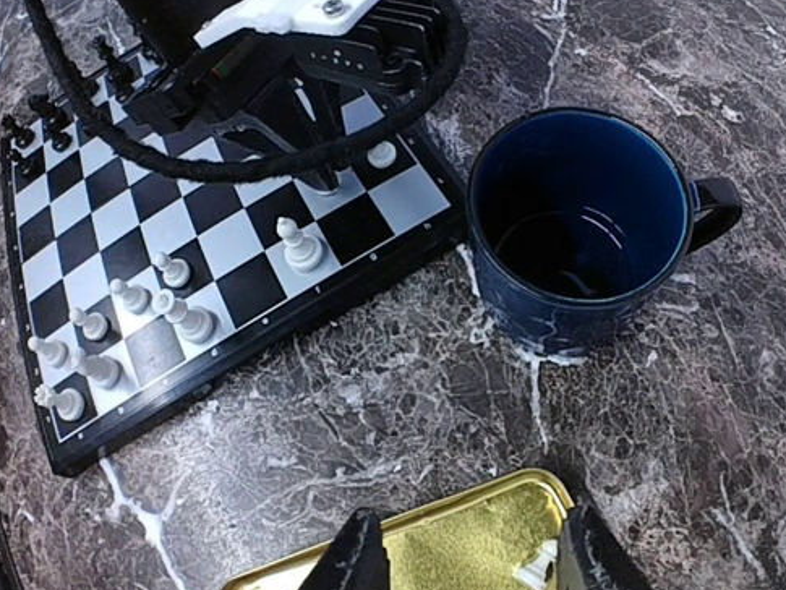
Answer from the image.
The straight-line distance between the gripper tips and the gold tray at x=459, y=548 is 6.2 inches.
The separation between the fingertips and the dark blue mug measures 7.9 inches.
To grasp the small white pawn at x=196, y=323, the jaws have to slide left.
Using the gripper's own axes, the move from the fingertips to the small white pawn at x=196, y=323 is 5.4 inches to the left, 2.1 inches down and 5.8 inches forward.
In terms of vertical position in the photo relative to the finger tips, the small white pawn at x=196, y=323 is further up.
